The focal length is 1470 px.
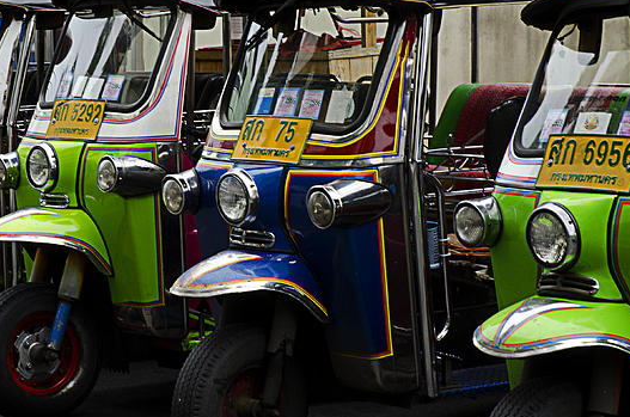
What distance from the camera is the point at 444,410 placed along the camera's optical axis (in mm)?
6852

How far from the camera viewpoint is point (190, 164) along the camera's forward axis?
266 inches

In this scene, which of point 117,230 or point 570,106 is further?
point 117,230

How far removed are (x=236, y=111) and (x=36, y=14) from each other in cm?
200

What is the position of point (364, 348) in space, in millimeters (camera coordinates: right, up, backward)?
(181, -519, -5482)

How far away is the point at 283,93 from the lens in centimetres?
580

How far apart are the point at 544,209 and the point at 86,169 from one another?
8.40 feet

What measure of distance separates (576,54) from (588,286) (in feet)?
3.00

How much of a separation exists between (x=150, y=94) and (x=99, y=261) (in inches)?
31.1

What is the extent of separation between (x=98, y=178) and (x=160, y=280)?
0.52 metres

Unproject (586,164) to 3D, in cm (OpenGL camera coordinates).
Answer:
(86, 14, -473)

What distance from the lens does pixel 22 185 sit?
6831mm

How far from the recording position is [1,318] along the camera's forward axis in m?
6.29

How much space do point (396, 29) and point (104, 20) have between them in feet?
5.98

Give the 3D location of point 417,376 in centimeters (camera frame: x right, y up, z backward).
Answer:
(38, -63, -552)

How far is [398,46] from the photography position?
5.63m

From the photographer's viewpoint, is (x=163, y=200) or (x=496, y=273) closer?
(x=496, y=273)

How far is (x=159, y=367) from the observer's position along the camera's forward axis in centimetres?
785

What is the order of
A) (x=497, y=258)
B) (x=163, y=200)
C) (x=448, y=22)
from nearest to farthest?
(x=497, y=258)
(x=163, y=200)
(x=448, y=22)

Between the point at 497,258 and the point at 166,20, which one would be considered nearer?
the point at 497,258

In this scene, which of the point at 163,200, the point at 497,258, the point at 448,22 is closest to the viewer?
the point at 497,258

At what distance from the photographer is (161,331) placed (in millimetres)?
6492

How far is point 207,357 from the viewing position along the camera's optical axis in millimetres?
5250
